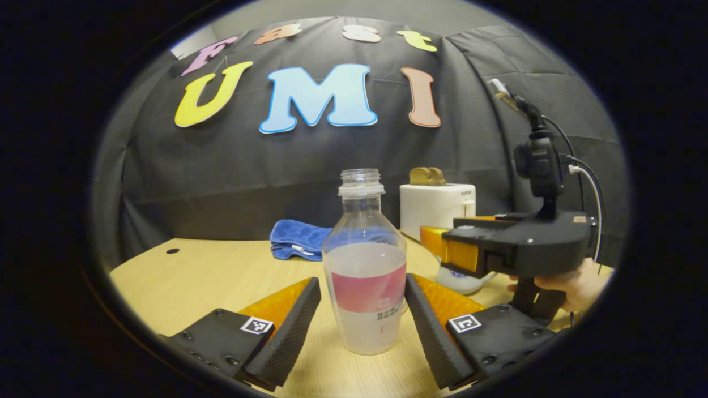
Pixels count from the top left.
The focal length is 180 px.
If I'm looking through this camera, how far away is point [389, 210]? It's about 54.3 cm away.
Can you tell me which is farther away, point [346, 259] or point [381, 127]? Point [381, 127], by depth.
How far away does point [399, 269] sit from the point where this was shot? 11.4 cm.
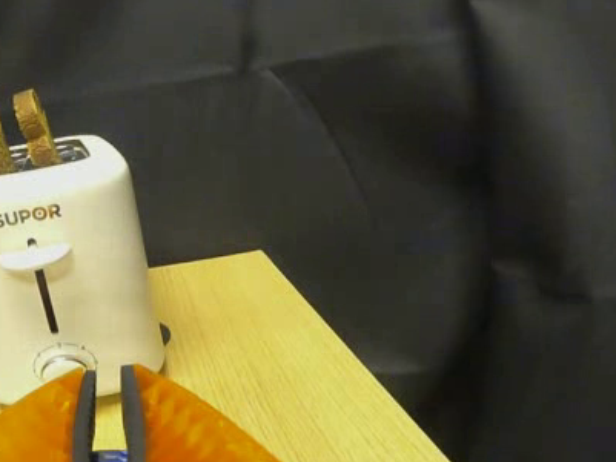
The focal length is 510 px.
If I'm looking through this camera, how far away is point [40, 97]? It's about 39.1 cm away.
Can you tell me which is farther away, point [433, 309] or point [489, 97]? Point [433, 309], by depth.
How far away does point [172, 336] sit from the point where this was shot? 34.8 cm.
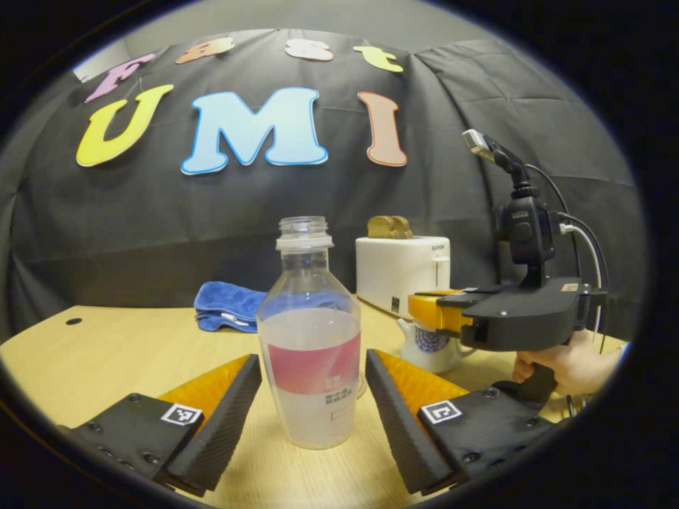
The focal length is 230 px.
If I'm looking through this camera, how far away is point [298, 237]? It's about 12.3 cm away.
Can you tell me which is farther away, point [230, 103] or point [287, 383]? Point [230, 103], by depth.
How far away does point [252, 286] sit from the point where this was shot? 50.1 cm.
